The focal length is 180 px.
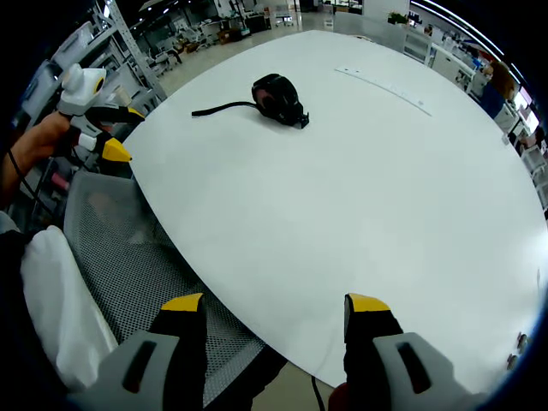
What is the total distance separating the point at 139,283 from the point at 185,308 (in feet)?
0.594

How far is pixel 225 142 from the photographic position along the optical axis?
309 millimetres

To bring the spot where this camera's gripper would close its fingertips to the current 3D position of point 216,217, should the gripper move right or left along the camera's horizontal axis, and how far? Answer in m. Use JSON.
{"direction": "left", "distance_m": 0.093}

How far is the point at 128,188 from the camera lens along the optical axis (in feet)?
0.994

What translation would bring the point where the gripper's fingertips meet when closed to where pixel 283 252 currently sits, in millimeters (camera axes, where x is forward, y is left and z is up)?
(97, -4, 11)

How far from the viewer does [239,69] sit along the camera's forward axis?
447 millimetres

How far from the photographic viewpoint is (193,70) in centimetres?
243.4

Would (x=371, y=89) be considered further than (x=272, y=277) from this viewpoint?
Yes

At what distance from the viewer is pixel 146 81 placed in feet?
2.062

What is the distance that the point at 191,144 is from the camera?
0.326 metres

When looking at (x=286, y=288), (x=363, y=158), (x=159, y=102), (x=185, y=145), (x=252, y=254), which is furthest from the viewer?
(x=159, y=102)

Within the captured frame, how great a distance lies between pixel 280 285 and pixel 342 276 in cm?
7.6

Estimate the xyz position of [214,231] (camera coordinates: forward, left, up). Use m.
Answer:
(0.245, 0.089, -0.029)

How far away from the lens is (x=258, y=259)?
0.732 ft

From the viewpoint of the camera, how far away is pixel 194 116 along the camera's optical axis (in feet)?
1.204

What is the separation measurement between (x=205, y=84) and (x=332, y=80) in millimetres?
389

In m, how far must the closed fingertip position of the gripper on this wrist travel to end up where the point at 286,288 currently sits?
0.086

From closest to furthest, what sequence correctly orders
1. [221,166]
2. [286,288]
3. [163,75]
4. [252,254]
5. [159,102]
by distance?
[286,288], [252,254], [221,166], [159,102], [163,75]

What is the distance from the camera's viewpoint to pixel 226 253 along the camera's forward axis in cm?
23.1

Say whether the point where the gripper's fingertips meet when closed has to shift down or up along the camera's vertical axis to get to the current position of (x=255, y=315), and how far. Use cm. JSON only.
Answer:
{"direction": "down", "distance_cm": 6.6}

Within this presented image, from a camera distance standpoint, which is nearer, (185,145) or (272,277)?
(272,277)

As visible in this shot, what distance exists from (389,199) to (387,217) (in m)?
0.029

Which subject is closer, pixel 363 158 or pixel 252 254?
pixel 252 254

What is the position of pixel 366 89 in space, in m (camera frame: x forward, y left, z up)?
(0.332, -0.221, 0.301)

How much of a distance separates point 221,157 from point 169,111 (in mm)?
322

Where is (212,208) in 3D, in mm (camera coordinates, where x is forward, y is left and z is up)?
(260, 96, 4)

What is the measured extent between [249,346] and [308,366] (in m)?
0.079
